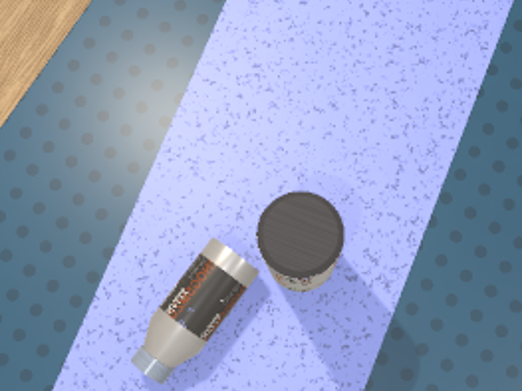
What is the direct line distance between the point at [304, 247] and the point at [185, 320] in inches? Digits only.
5
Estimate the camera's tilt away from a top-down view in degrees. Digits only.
12
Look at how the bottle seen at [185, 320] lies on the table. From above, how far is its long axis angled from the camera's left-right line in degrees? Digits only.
53
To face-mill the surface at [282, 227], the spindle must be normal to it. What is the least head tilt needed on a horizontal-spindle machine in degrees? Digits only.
90
